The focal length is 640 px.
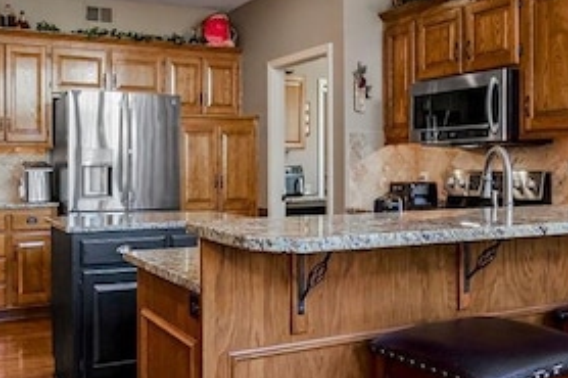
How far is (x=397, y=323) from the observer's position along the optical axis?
6.50 feet

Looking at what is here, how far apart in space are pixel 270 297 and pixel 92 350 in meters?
1.73

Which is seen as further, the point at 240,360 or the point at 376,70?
the point at 376,70

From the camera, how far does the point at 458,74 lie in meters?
4.09

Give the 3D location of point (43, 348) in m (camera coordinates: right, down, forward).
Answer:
(-1.59, 1.05, 4.09)

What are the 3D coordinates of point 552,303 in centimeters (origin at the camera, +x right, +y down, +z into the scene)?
(90, 38, 233)

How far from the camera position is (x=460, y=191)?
14.6ft

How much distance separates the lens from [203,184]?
5760mm

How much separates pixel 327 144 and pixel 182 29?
89.0 inches

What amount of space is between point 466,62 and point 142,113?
8.07ft

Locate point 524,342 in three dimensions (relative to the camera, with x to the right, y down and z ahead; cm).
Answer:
(60, 38, 173)

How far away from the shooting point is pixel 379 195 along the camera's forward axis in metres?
4.76

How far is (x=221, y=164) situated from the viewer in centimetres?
581

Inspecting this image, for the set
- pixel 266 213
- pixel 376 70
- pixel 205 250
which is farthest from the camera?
pixel 266 213

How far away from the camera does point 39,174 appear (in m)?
4.93

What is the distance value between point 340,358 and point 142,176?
3.45 m

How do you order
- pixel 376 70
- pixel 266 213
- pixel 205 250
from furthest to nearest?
pixel 266 213
pixel 376 70
pixel 205 250

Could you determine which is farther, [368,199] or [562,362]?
[368,199]

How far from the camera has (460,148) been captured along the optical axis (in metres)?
4.50

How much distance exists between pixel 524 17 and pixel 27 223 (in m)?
3.69

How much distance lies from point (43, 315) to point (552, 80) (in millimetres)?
3942

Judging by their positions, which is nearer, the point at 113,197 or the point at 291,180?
the point at 113,197

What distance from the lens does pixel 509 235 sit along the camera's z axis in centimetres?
179
